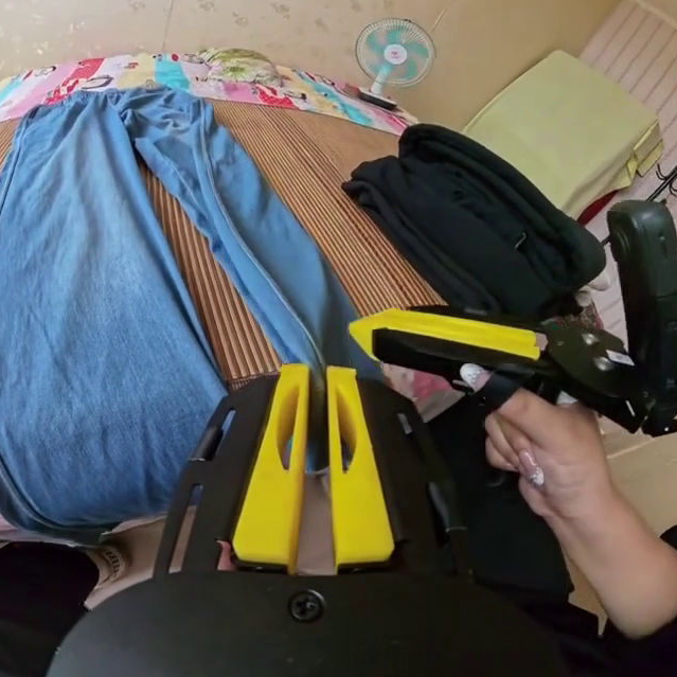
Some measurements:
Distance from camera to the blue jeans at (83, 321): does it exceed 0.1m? Yes
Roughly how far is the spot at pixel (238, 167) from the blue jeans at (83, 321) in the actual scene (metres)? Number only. 0.32
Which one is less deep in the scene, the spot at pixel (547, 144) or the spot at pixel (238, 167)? spot at pixel (238, 167)
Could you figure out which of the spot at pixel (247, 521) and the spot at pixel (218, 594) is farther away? spot at pixel (247, 521)
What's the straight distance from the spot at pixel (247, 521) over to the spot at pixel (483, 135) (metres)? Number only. 2.39
